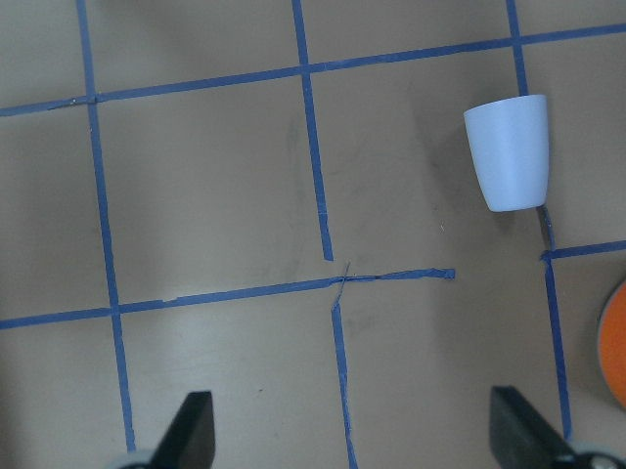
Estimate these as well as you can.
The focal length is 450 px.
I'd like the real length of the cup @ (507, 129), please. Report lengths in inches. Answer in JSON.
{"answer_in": 4.2}
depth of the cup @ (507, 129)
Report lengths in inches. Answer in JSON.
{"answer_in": 17.1}
